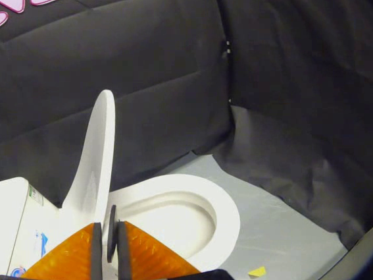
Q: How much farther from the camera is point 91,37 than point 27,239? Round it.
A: 29 cm
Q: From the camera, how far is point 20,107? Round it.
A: 62 cm
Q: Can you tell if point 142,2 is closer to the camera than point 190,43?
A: Yes
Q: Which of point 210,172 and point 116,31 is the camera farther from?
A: Point 210,172
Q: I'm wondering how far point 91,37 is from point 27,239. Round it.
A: 76 cm
